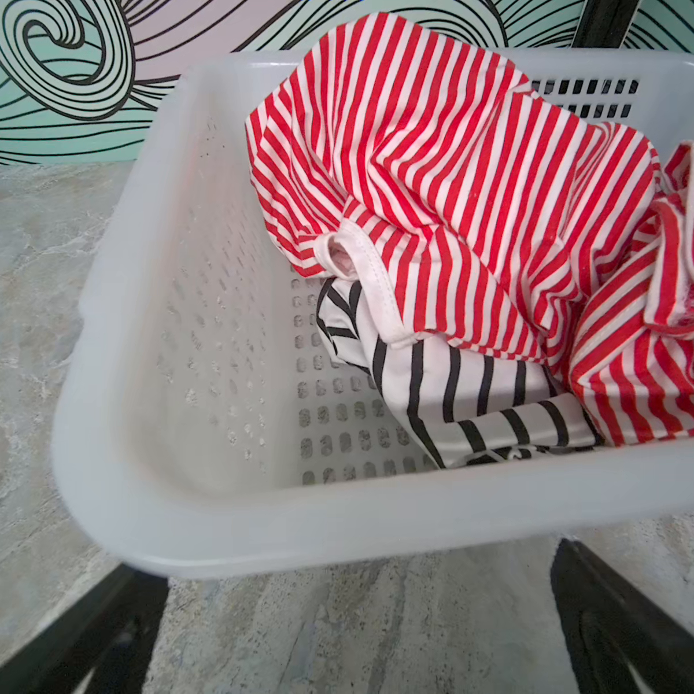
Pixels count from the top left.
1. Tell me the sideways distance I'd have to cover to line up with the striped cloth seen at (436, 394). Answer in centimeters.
right: 3.8
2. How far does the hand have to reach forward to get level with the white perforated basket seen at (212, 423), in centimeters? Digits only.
4.0
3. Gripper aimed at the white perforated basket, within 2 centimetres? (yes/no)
No.
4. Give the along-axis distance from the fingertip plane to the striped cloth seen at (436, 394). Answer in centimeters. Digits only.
8.5
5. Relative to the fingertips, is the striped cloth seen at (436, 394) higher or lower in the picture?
Higher.
